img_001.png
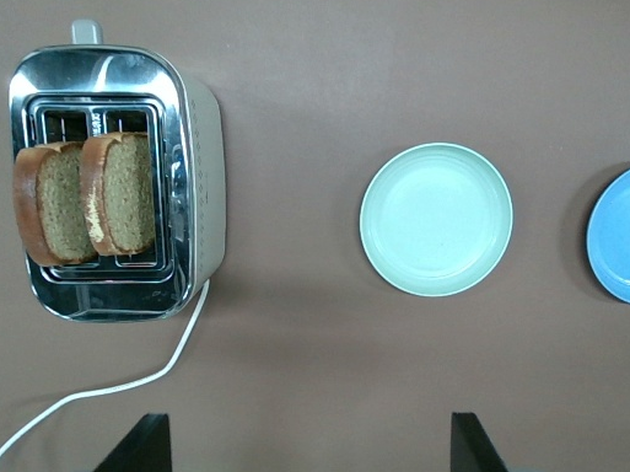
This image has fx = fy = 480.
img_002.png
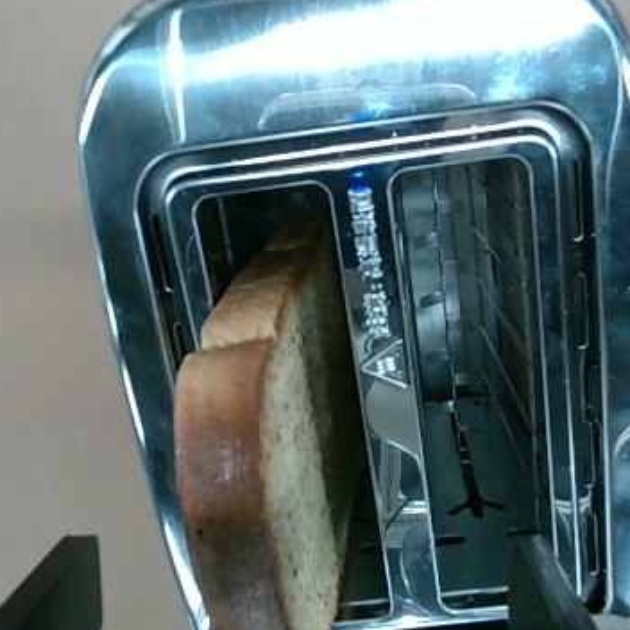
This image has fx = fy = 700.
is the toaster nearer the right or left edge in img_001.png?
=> left
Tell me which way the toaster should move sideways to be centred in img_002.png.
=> left
